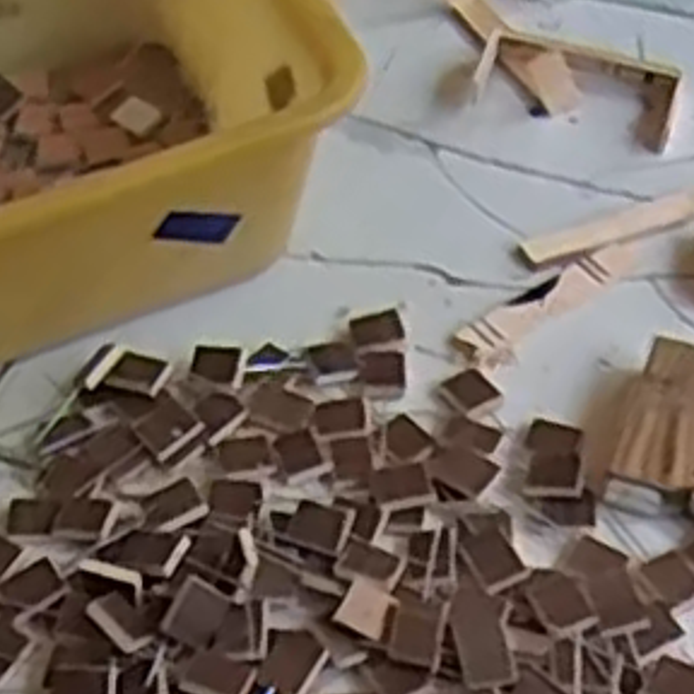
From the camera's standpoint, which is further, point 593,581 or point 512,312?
point 512,312

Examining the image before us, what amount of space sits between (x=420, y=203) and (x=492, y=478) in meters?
0.18

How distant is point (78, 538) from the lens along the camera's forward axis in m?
0.57

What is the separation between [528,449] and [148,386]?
17.1cm

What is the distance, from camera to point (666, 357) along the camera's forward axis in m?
0.60

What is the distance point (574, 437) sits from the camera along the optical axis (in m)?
0.60

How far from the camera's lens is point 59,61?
785 millimetres

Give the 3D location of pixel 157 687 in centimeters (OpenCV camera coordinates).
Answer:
(-7.2, 13.0, 52.6)

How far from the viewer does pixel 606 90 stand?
0.74 m

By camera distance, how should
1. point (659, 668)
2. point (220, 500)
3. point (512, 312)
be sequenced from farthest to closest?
point (512, 312), point (220, 500), point (659, 668)

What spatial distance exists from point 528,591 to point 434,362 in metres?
0.13

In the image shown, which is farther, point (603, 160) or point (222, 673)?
point (603, 160)

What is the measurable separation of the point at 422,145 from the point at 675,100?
13.5 centimetres

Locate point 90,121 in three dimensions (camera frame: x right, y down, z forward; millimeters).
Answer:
(-136, -119, 737)

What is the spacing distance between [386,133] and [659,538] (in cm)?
27.1

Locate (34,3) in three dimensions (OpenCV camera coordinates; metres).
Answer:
(-0.170, -0.186, 0.758)

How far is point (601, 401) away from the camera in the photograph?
0.60m

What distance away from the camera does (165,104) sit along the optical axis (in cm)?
74.7

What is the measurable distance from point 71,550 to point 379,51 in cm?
34.6

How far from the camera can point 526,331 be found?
644 millimetres

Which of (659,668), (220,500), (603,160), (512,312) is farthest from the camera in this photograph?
(603,160)

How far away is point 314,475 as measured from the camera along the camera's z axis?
594 millimetres

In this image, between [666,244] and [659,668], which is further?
[666,244]
